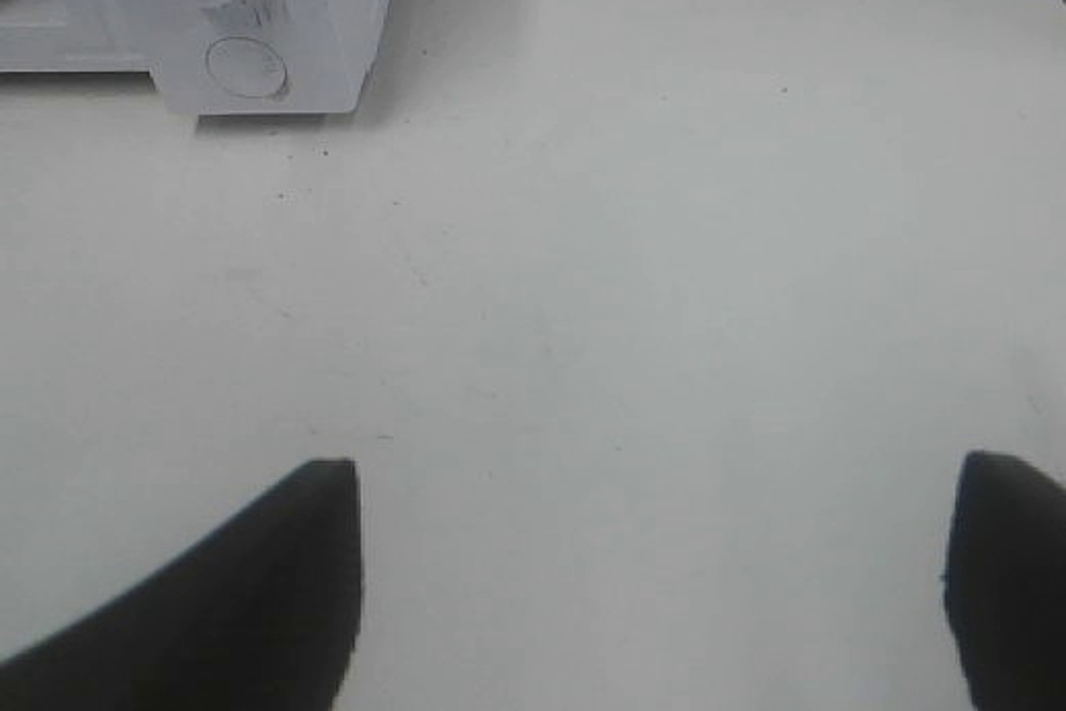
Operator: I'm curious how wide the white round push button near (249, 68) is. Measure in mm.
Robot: 36 mm
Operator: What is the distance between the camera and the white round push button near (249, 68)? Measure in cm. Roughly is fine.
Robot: 49 cm
